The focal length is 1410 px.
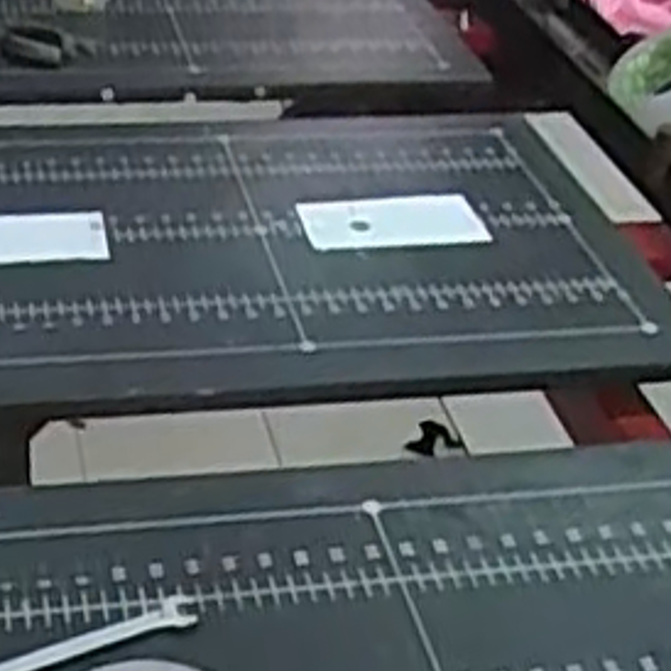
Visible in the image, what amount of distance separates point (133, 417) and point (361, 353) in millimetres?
171

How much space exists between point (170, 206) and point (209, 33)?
16.48 inches

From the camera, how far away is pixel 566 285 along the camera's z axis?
1078mm

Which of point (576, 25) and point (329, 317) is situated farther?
point (576, 25)

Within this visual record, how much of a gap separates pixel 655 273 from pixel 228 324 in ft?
1.243

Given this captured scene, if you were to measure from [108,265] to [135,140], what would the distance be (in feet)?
0.688

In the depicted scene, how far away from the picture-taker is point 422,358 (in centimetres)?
98.7

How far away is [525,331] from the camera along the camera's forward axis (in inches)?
40.21

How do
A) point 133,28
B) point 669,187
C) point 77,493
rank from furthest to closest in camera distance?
point 133,28 → point 669,187 → point 77,493

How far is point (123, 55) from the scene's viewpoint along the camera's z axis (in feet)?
4.555

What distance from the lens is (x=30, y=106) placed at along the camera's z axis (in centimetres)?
133.0

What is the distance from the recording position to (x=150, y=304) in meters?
1.004

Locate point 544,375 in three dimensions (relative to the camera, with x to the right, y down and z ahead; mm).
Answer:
(145, 28, 991)

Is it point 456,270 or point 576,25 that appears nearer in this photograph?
point 456,270

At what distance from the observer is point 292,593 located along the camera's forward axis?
2.536ft

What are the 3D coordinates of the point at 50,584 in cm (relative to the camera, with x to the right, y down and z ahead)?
(-15.3, 13.3, 75.5)

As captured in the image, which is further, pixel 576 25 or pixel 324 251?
pixel 576 25

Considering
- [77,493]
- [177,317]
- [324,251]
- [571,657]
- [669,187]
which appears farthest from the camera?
[669,187]

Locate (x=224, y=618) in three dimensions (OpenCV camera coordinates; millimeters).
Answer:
(-59, 150, 753)

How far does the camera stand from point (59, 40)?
4.597 ft

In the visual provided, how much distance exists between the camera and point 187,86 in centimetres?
136.6

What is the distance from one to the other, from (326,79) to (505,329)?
53.4 cm

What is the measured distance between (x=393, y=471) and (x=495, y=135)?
0.531 metres
